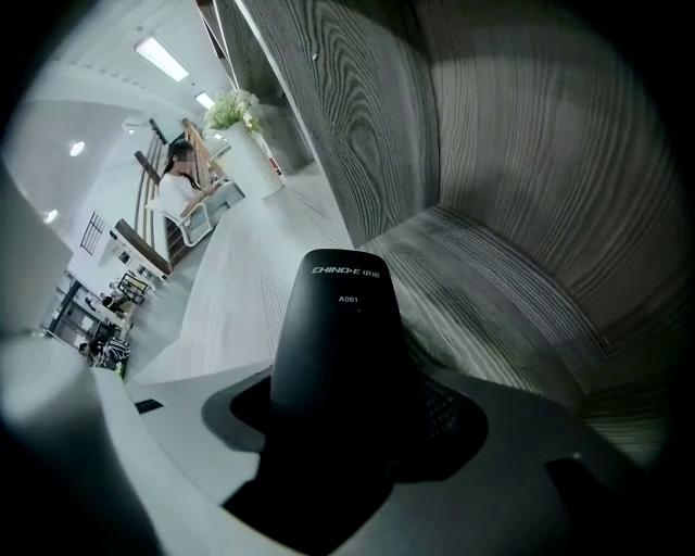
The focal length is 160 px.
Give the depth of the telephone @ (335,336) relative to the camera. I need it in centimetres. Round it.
9
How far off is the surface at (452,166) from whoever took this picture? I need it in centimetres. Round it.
14
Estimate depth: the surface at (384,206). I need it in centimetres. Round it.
16
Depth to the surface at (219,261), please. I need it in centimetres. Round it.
30
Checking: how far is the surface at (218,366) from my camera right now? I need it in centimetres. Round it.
15
